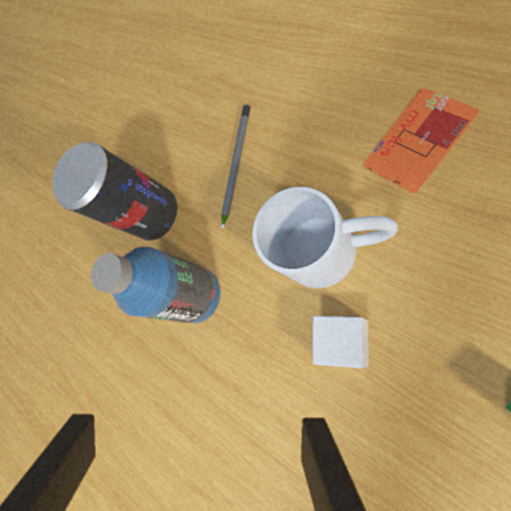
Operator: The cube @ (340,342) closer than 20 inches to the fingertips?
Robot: Yes
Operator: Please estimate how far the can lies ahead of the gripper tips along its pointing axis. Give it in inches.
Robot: 9.4
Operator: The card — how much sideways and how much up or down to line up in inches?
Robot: 6.9 right; 5.2 up
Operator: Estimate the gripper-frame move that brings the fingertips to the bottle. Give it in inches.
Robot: 1.9 left; 0.5 up; 7.5 forward
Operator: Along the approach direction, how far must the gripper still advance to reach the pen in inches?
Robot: 12.0
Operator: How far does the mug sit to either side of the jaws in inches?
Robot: 3.3 right
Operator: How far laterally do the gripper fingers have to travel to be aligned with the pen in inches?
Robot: 0.6 right
